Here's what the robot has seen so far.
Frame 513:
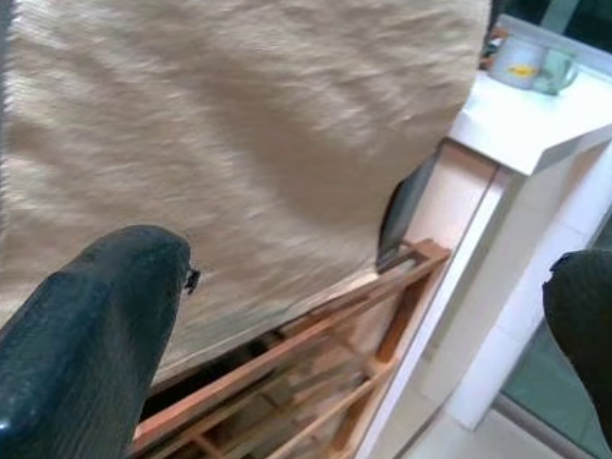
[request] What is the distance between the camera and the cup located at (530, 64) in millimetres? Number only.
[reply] 920
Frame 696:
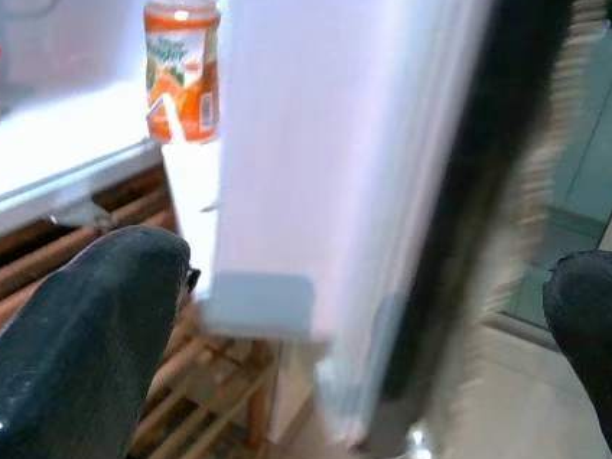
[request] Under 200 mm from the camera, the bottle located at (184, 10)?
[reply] no
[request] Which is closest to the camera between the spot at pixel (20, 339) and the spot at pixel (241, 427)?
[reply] spot at pixel (20, 339)
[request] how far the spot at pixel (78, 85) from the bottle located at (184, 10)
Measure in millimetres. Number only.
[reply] 208
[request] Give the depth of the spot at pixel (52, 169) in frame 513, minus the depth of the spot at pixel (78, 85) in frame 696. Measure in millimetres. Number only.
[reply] -326
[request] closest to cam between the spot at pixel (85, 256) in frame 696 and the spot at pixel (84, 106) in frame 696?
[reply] spot at pixel (85, 256) in frame 696
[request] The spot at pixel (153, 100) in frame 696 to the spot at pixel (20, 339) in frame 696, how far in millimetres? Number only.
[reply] 409
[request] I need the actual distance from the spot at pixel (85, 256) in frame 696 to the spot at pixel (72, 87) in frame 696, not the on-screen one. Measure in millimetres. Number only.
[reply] 538
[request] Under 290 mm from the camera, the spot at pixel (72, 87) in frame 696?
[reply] no
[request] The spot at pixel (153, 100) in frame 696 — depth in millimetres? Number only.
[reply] 448
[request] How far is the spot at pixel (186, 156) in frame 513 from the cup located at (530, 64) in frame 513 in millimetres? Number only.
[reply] 799
